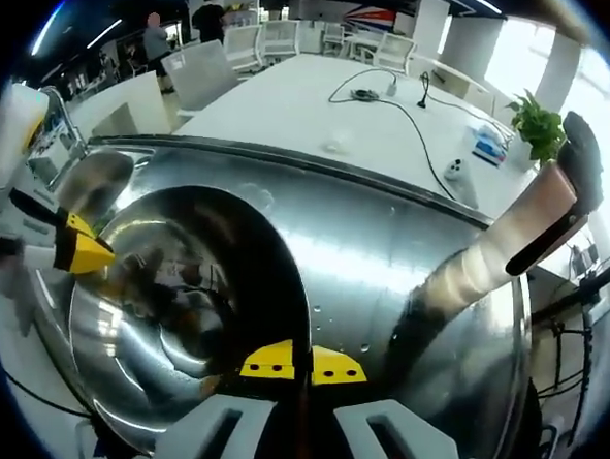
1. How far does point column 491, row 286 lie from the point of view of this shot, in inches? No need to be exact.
8
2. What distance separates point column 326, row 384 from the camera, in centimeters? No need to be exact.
7
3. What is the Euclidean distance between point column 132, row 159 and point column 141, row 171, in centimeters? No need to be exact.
8
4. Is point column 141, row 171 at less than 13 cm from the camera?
No
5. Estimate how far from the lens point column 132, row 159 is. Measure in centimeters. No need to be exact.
34
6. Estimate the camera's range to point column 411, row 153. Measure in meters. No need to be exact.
0.44
